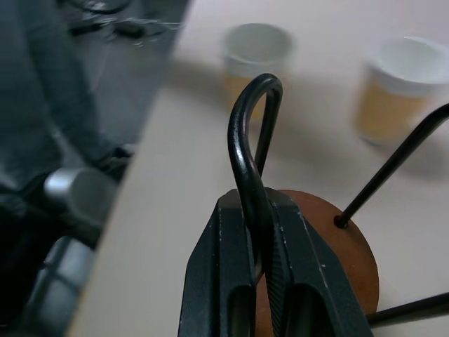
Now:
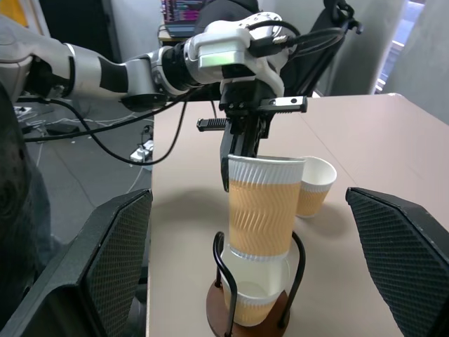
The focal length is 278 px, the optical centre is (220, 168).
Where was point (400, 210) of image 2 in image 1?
on the gripper
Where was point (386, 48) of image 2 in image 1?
out of view
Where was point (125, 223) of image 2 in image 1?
on the gripper
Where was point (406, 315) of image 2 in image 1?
on the gripper
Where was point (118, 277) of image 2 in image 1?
on the gripper
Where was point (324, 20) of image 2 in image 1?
out of view
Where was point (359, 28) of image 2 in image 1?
out of view
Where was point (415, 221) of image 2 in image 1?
on the gripper
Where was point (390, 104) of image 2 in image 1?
out of view
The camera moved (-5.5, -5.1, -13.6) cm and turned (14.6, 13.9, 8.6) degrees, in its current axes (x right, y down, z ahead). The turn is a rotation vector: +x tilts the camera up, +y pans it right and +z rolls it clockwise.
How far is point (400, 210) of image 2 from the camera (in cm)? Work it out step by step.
Match in image 1: it moves with the camera, so can't triangulate
Estimated depth ≈ 7.6 cm
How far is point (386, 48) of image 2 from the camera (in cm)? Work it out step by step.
Match in image 1: out of view, so can't triangulate
Estimated depth ≈ 106.7 cm
